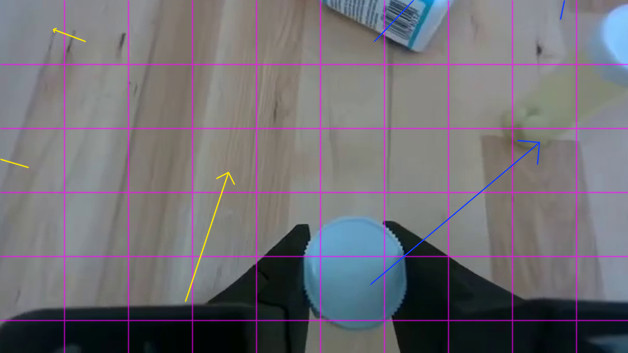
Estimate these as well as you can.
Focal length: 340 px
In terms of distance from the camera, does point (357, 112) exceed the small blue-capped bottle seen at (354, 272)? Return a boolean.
true
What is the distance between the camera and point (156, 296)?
138 millimetres
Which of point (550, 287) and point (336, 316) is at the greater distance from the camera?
point (550, 287)
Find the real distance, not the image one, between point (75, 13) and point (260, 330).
213 millimetres
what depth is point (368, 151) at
157 millimetres
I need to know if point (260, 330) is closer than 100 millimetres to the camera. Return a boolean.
true
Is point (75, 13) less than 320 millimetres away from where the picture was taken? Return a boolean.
true
